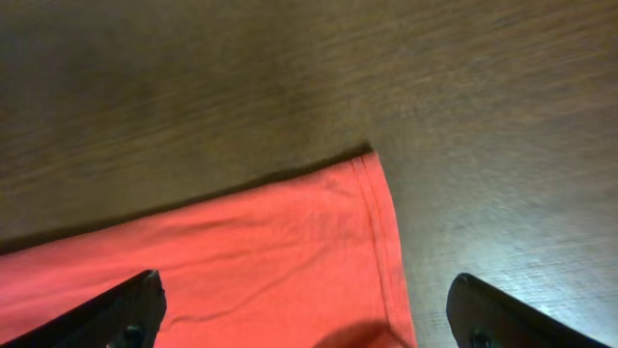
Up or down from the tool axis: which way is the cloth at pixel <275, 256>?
down

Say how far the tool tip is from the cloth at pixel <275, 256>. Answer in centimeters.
roughly 9.6 cm

